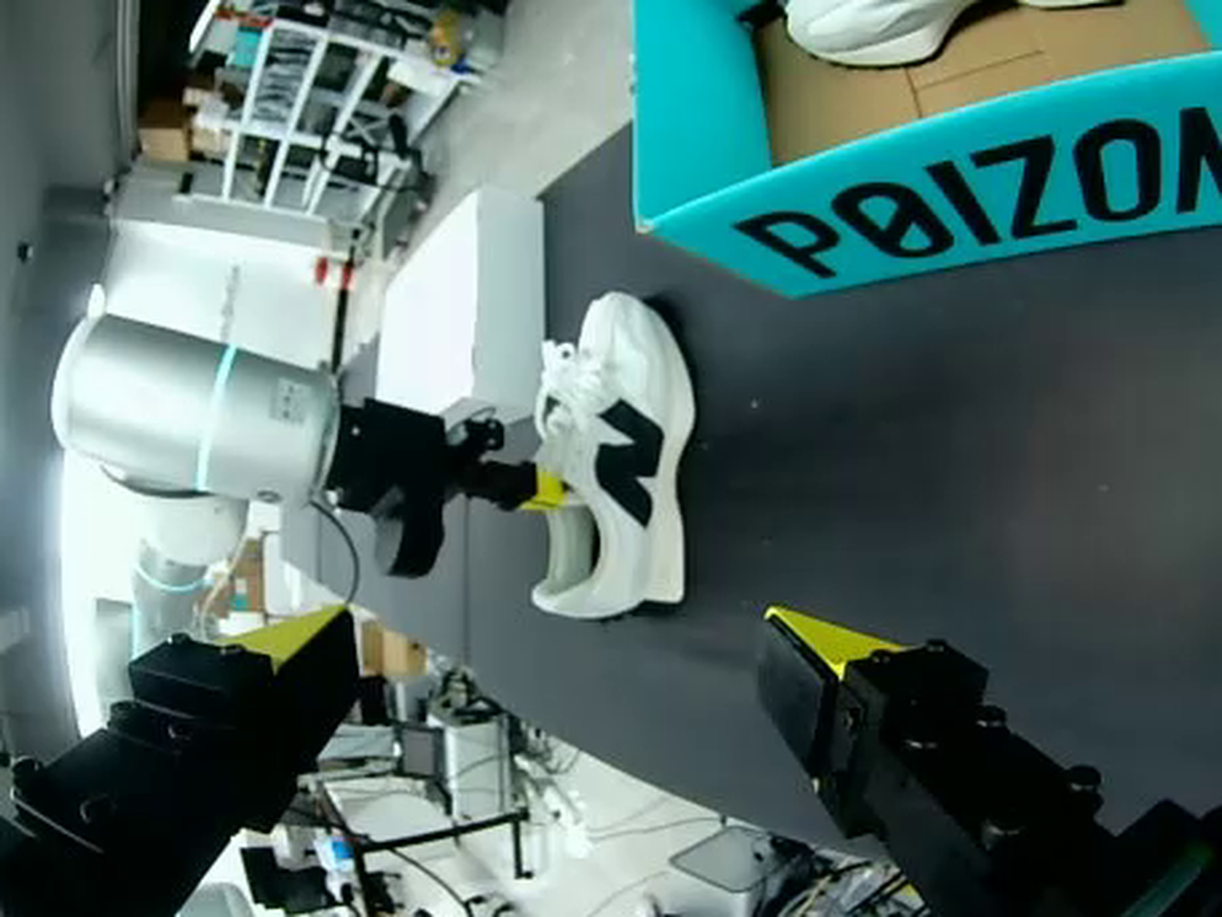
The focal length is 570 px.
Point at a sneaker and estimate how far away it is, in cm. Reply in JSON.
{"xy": [615, 416], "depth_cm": 46.9}
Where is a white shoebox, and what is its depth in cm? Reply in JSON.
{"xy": [464, 307], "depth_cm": 66.2}
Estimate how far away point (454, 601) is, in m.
0.84
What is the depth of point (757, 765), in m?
0.37
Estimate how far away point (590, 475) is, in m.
0.45
